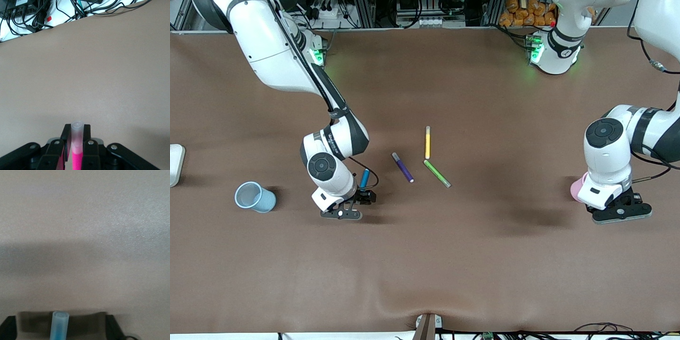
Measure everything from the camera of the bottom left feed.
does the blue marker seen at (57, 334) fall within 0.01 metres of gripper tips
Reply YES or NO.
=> NO
